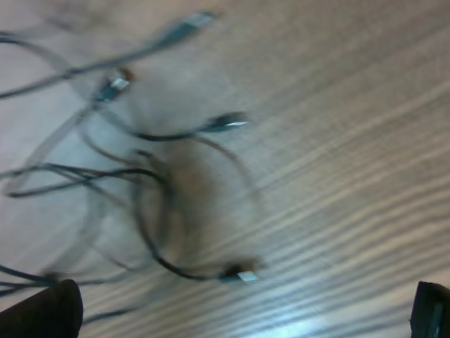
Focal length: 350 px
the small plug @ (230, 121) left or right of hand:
left
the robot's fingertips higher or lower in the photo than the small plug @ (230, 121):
lower
